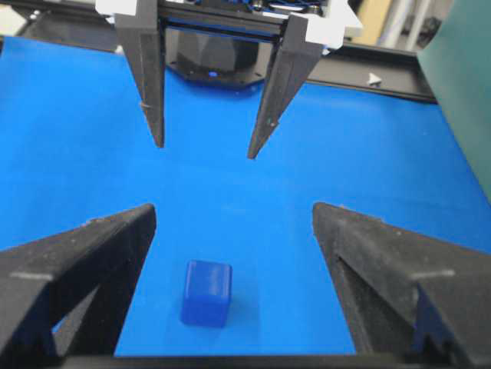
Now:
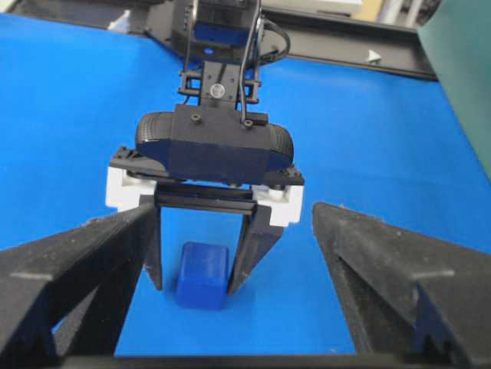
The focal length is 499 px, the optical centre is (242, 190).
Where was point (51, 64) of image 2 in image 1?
[59, 86]
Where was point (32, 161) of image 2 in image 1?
[40, 180]
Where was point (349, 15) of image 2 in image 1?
[350, 39]
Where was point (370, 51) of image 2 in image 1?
[370, 74]
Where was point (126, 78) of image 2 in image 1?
[133, 100]
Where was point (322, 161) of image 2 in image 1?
[324, 181]
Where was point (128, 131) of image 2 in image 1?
[134, 152]
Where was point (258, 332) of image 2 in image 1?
[261, 350]
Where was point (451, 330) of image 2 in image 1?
on the gripper
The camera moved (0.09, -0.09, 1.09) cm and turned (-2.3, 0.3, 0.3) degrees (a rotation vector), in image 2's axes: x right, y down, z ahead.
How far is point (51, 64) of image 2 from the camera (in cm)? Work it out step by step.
Match in image 1: (59, 86)
Lens distortion: small
With the camera's turn undone = (59, 86) rotated by (2.3, -0.3, -0.3) degrees = (54, 66)
Disparity in x = 54 - 51 = 3 px, too small to triangulate
Depth by eye ~ 63.6 cm
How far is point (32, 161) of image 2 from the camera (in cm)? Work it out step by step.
Match in image 1: (40, 180)
Lens distortion: small
With the camera's turn undone = (40, 180) rotated by (2.3, -0.3, -0.3) degrees = (37, 161)
Disparity in x = 37 - 32 = 5 px, too small to triangulate
Depth by eye ~ 50.6 cm
